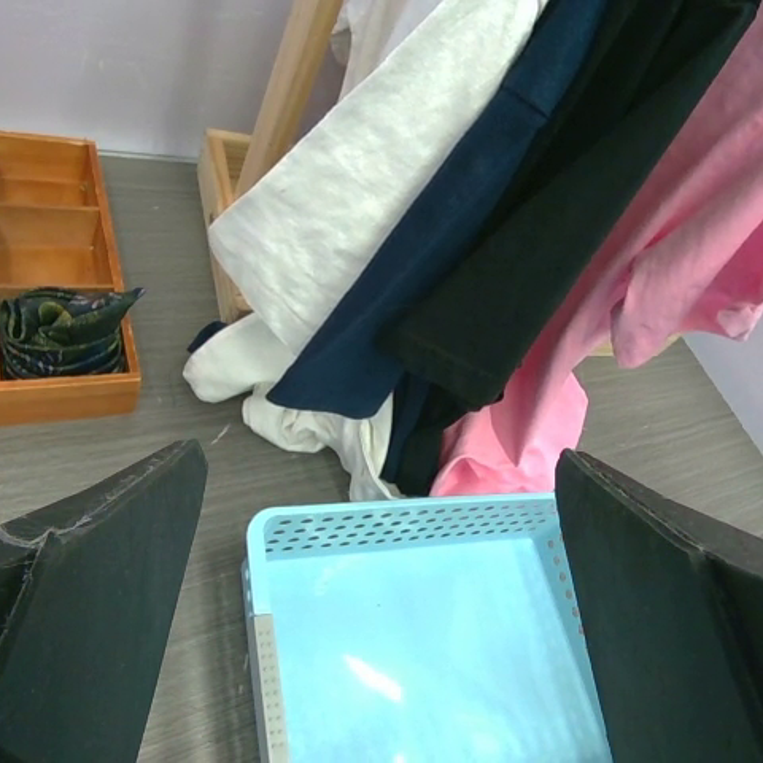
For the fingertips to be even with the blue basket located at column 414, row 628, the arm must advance 7.6 cm.
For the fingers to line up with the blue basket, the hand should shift 2.2 cm right.
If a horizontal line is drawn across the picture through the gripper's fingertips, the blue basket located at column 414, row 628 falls below it.
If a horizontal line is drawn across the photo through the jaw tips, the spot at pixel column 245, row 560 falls below it.
